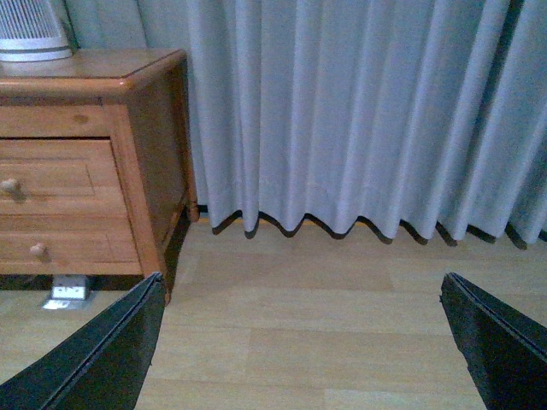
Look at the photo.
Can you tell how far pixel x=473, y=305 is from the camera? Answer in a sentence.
The range from the camera to pixel x=473, y=305 is 8.5 centimetres.
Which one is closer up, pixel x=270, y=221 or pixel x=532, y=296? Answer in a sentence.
Out of pixel x=270, y=221 and pixel x=532, y=296, closest to the camera is pixel x=532, y=296.
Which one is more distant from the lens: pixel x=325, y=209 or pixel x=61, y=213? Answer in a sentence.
When pixel x=325, y=209 and pixel x=61, y=213 are compared by camera distance, the farther is pixel x=325, y=209.
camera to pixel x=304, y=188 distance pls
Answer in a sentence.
The camera is separated from pixel x=304, y=188 by 90.7 centimetres.
